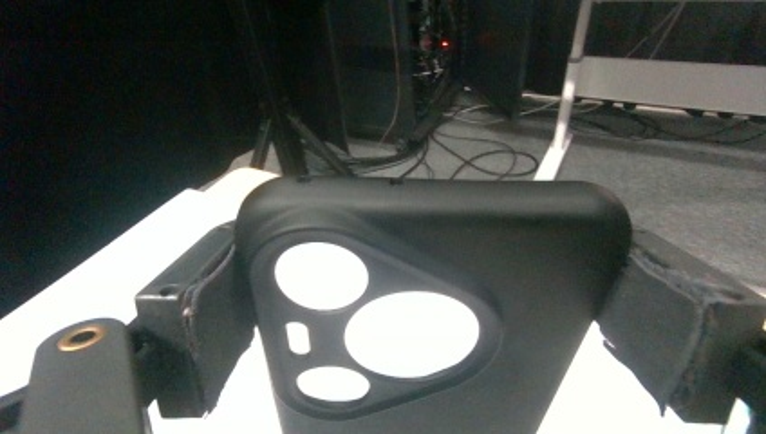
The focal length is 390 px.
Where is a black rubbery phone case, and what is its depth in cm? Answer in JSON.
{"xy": [513, 246], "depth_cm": 7.6}
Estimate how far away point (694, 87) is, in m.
1.27
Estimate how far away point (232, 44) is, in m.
1.37
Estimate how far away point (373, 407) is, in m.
0.10
